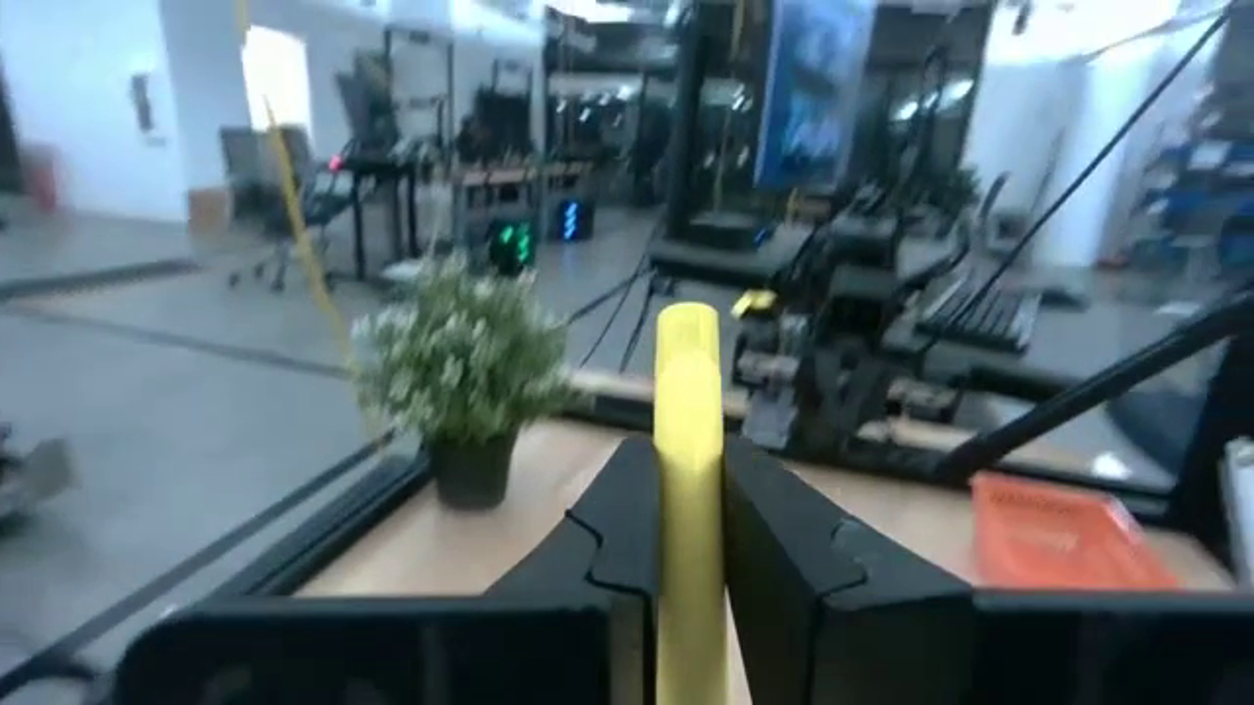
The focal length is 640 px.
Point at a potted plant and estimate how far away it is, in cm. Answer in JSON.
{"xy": [463, 378], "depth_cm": 48.3}
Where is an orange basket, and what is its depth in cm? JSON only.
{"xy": [1061, 539], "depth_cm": 57.1}
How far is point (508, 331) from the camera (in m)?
0.506
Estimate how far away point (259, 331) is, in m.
3.597
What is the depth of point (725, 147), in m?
1.168
